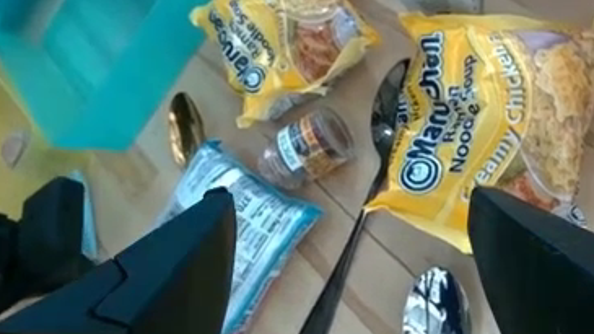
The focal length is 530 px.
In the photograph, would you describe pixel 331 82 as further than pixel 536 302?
Yes

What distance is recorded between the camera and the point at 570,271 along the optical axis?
0.07 m

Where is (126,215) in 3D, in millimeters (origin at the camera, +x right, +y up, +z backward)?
(-151, -42, -479)

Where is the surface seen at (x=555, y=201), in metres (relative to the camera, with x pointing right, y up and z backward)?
(0.128, -0.017, -0.259)

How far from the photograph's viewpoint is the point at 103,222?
0.49m

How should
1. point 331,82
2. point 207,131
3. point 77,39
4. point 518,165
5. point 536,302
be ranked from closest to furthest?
point 536,302 < point 518,165 < point 331,82 < point 207,131 < point 77,39

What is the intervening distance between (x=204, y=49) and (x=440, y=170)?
0.899ft

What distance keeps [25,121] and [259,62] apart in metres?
0.36

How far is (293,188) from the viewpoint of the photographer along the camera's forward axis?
367 mm

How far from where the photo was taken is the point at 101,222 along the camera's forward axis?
496mm

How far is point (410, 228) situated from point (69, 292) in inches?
11.28

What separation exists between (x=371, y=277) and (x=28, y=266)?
244 millimetres

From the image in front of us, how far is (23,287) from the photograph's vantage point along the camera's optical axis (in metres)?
0.40

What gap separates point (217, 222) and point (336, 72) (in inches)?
10.85

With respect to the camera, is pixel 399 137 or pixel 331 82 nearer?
pixel 399 137

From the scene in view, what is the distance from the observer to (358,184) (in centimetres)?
36.2

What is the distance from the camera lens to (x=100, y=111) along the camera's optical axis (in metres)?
0.45

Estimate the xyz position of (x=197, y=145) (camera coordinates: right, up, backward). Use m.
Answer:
(-0.079, 0.018, -0.427)

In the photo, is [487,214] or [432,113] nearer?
[487,214]

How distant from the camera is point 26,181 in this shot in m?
0.57

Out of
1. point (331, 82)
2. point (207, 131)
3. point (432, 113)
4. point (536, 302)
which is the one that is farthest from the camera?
point (207, 131)

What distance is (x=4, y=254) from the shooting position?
0.40 meters

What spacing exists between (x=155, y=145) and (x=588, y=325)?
0.44 meters
